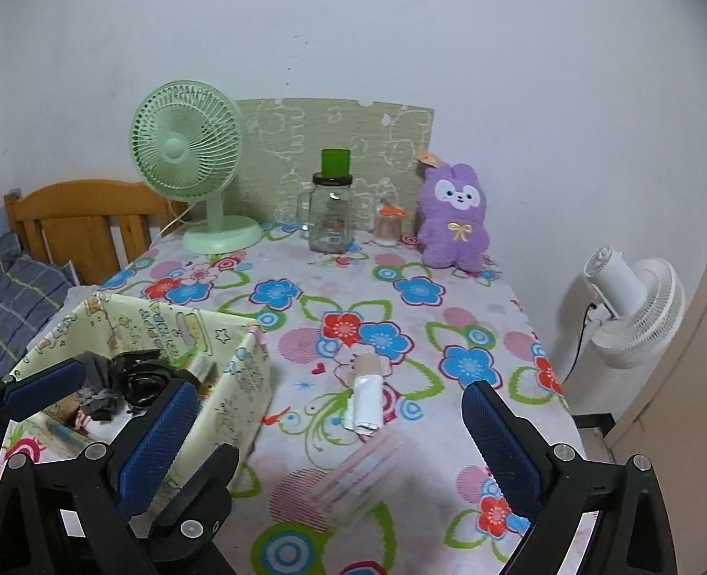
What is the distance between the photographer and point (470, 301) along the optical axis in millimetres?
488

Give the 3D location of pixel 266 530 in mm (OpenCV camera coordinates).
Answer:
(-61, 181, 184)

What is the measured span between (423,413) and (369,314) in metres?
0.170

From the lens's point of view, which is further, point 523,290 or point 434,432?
point 523,290

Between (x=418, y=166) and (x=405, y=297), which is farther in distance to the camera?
(x=418, y=166)

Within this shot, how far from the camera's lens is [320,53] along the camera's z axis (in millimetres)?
524

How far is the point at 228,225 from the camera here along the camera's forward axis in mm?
633

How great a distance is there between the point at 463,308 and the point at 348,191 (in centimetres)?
27.7

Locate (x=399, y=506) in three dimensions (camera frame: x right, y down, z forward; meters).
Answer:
(0.040, 0.173, 0.212)

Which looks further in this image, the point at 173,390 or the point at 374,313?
the point at 374,313

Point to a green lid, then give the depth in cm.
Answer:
(336, 163), 52.1 cm

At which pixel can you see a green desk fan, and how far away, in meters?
[190,163], 0.437 meters

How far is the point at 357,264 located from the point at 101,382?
437 mm

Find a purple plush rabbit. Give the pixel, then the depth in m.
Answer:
(457, 215), 0.553 m

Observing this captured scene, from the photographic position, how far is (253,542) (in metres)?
0.173

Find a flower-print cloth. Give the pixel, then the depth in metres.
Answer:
[374, 310], 0.448 metres

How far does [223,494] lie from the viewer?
0.092 m

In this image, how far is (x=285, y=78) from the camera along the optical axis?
557 millimetres

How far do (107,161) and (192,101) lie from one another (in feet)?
1.665

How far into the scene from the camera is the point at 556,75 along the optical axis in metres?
0.480

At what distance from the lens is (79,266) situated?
0.790 m

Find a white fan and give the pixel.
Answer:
[636, 310]
